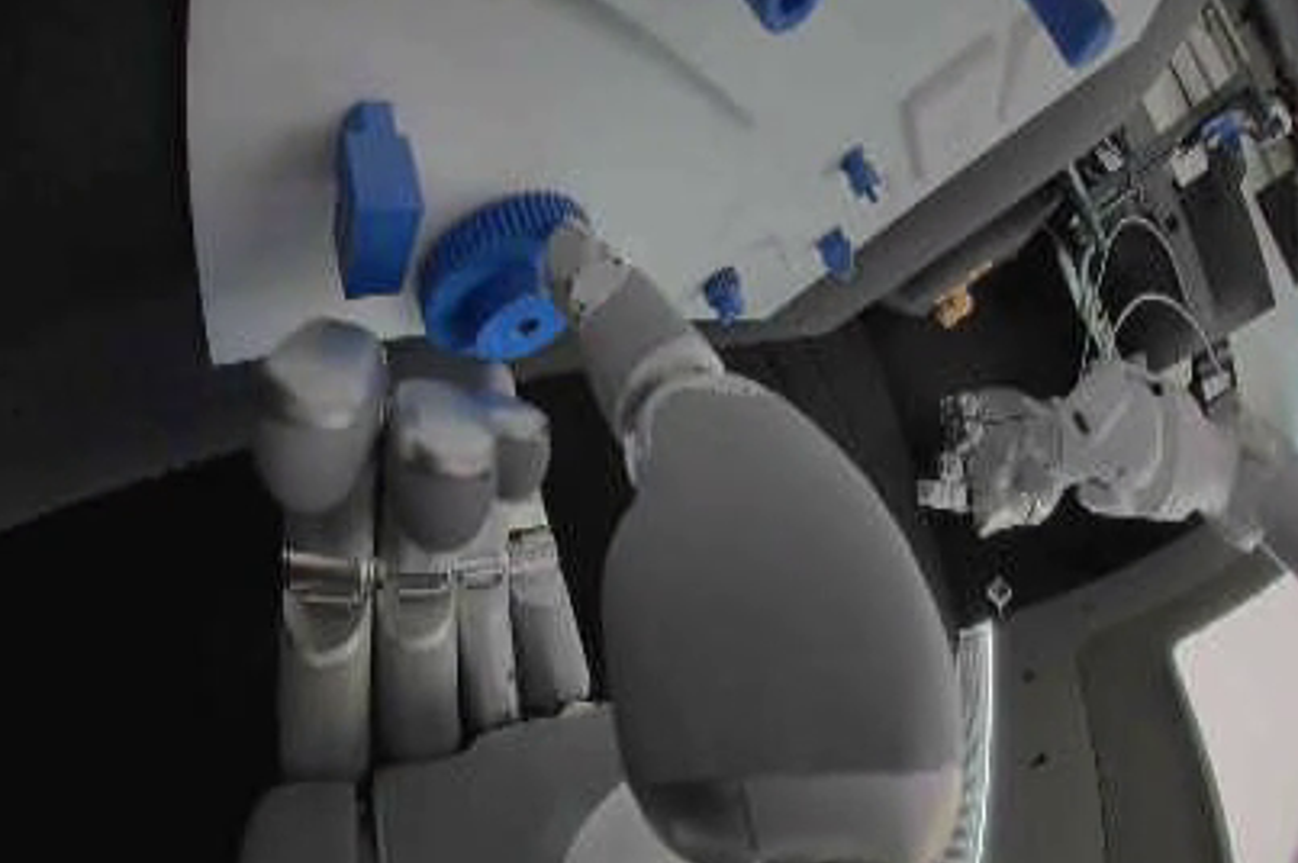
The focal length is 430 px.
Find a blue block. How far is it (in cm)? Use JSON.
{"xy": [375, 191], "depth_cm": 6.2}
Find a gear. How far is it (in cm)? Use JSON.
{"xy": [500, 275], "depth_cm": 11.8}
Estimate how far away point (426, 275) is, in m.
0.12
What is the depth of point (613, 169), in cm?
11.9
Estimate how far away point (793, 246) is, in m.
0.23
